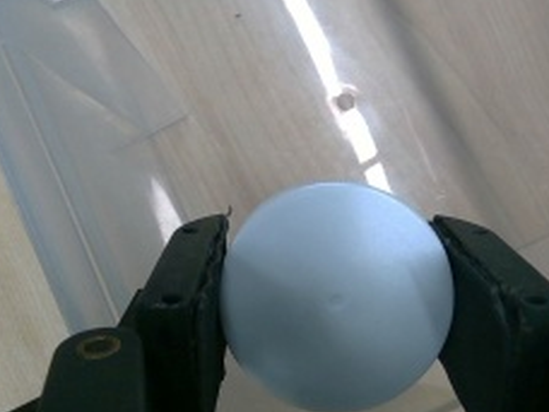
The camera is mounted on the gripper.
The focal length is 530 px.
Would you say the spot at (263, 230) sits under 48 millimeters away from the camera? No.
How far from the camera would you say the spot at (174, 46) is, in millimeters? 188 millimeters.
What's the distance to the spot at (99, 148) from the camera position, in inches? 7.4 inches.
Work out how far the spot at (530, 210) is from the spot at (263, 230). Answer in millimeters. 132 millimeters.
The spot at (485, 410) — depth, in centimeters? 7.5 centimeters.
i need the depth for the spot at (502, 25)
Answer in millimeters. 186 millimeters.
